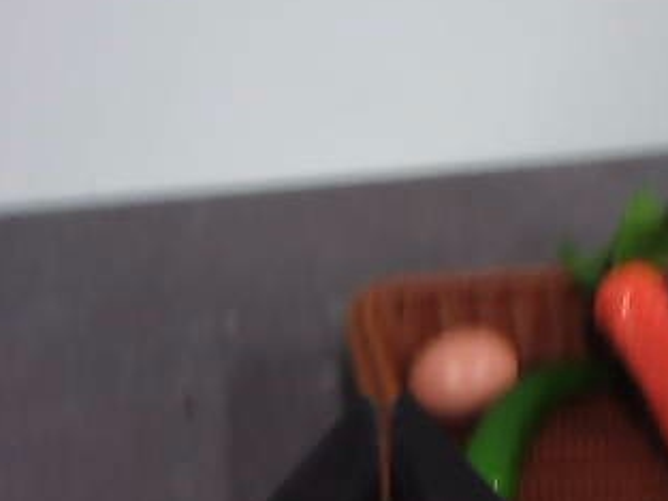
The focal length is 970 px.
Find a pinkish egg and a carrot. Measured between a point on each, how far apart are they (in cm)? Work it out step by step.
Pinkish egg: at (466, 365), depth ~ 47.4 cm
Carrot: at (632, 305), depth ~ 48.2 cm
Gap across the image ~ 8.8 cm
Depth gap = 48.2 - 47.4 = 0.8 cm
Straight-line distance = sqrt(gap across the image**2 + depth gap**2) = sqrt(8.8**2 + 0.8**2) = 8.8 cm
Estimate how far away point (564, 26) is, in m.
0.80
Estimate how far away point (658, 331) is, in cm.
47.3
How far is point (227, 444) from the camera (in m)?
0.50
